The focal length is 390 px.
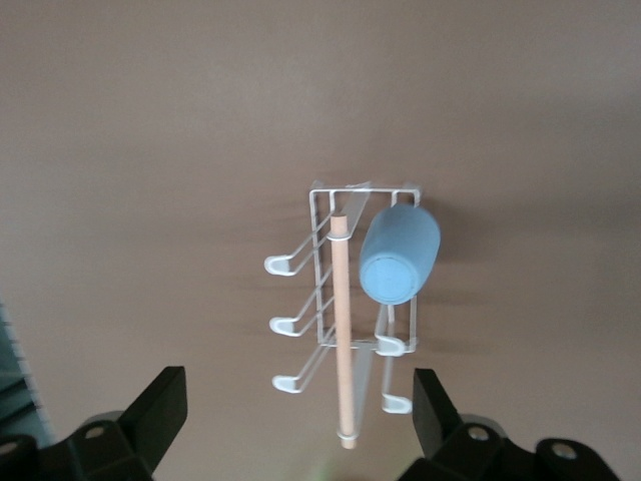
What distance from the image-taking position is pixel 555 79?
15.69 inches

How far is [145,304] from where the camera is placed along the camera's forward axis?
62.8cm

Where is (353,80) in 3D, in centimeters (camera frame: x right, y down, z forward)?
(3.4, -18.8, 44.3)

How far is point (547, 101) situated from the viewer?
0.407 m

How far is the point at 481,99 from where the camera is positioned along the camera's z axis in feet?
1.378

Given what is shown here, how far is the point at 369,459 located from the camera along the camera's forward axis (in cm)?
63.8

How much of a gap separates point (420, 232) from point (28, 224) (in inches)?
24.61

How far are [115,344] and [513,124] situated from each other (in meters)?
0.694

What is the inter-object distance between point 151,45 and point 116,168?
0.582ft

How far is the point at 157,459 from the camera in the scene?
128 millimetres

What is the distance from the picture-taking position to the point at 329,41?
1.424ft

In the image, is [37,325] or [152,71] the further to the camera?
[37,325]

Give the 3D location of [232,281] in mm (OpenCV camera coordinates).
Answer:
(-134, 54, 575)

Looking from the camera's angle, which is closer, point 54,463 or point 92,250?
point 54,463

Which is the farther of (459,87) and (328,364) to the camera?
(328,364)

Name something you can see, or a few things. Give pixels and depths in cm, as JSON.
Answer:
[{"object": "rod", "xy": [341, 321], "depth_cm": 34.9}, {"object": "cup", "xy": [400, 257], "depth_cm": 33.2}]

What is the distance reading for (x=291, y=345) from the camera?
1.946 ft

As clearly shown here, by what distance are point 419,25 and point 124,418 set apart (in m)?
0.440
